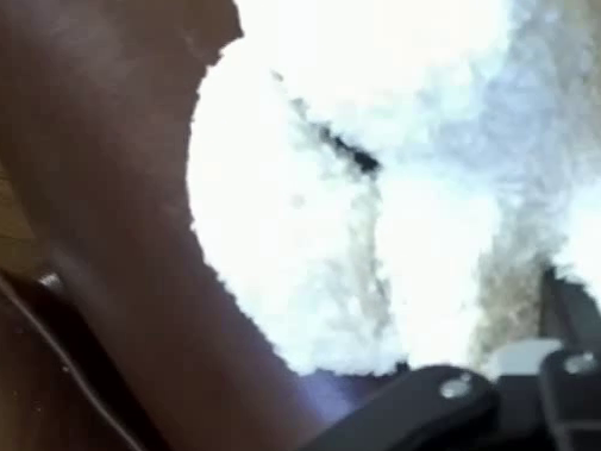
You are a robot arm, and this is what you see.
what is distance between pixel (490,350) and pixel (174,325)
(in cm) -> 10 centimetres.
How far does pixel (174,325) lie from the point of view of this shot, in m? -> 0.22 metres.
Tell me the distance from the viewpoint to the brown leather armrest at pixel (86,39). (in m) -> 0.21 metres.
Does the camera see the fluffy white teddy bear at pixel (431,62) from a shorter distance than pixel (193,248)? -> Yes.
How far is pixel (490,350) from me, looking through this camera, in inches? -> 6 inches.
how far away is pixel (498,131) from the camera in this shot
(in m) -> 0.14 metres.
